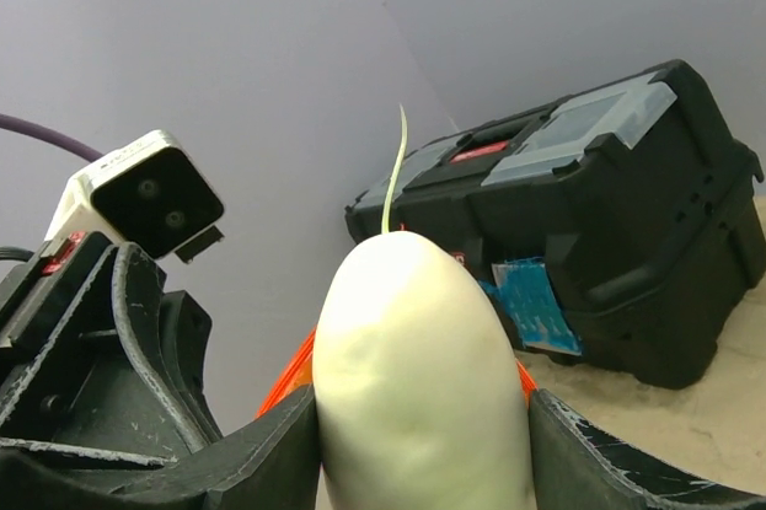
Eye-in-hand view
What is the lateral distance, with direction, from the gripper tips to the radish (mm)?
Left 3 mm
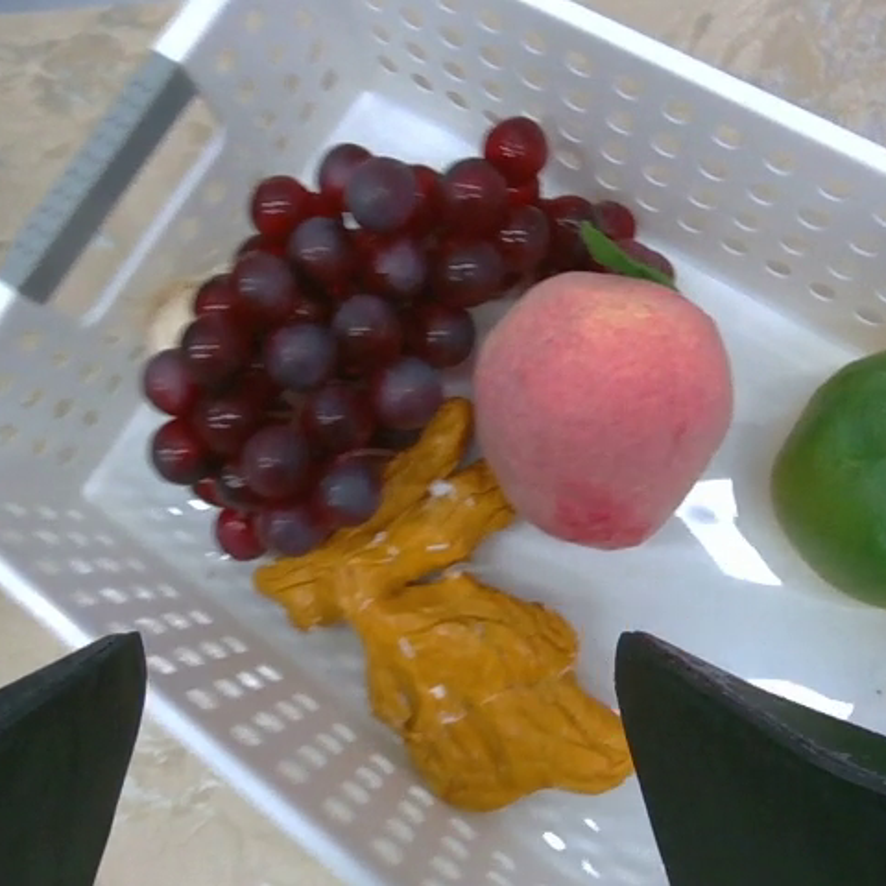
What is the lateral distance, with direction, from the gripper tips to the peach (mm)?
Right 56 mm
